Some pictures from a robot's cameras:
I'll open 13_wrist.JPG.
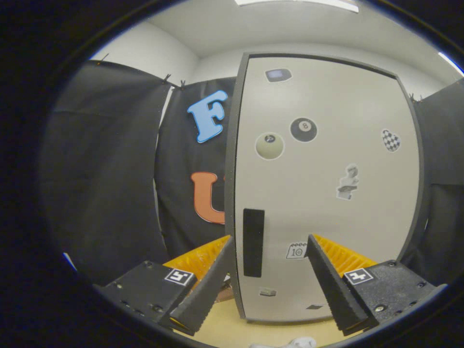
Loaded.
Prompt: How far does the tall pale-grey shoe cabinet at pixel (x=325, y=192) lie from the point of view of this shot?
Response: 21.8 cm.

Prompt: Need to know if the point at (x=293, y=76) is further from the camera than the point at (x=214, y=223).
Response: No.

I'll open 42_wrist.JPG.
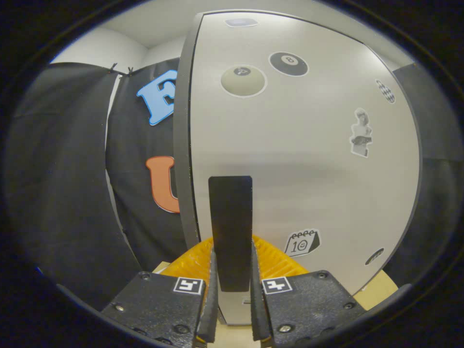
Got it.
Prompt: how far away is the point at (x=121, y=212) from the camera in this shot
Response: 80.6 cm.

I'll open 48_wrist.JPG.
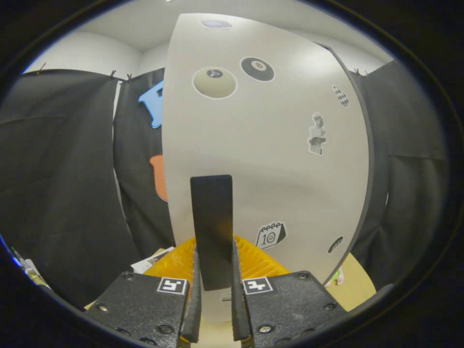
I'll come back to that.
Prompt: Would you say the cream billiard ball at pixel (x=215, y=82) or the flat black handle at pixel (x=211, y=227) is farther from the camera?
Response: The cream billiard ball.

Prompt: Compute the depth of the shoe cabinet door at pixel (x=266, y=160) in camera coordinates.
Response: 19.0 cm.

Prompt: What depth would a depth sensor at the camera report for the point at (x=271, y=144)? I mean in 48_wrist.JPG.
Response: 18.9 cm.

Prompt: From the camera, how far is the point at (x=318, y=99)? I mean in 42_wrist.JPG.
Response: 14.3 cm.

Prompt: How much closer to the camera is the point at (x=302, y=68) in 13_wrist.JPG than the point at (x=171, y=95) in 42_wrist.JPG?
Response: 53.6 cm.

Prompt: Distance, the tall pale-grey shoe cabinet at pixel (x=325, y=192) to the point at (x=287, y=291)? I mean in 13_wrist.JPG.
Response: 25.5 cm.

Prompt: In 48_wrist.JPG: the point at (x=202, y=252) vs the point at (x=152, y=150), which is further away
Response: The point at (x=152, y=150).

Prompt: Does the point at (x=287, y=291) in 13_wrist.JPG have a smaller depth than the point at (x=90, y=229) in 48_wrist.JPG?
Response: Yes.

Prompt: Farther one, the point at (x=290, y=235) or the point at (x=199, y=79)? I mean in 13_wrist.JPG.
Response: The point at (x=199, y=79).

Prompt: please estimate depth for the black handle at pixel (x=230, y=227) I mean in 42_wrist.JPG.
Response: 11.5 cm.

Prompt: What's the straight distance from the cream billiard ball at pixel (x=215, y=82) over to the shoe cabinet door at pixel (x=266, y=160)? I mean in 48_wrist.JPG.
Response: 12.6 cm.

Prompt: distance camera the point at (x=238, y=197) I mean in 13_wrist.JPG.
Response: 26.5 cm.

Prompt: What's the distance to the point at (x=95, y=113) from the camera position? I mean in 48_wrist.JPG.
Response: 69.1 cm.

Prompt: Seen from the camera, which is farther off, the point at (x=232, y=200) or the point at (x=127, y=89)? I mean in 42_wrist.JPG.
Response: The point at (x=127, y=89).

